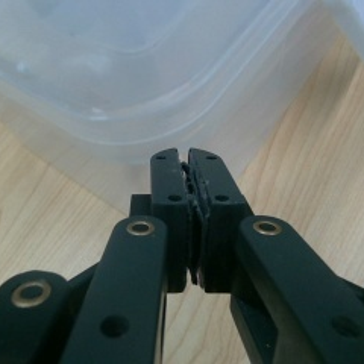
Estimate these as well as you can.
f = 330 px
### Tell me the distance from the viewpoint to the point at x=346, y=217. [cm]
Looks like 18.9 cm.

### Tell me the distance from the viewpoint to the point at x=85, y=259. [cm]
Looks like 19.5 cm.

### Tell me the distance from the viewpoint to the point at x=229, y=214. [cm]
Looks like 8.5 cm.

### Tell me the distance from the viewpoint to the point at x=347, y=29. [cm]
Looks like 16.3 cm.

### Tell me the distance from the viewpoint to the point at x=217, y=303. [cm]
Looks like 17.5 cm.

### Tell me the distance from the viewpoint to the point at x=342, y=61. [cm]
Looks like 24.7 cm.

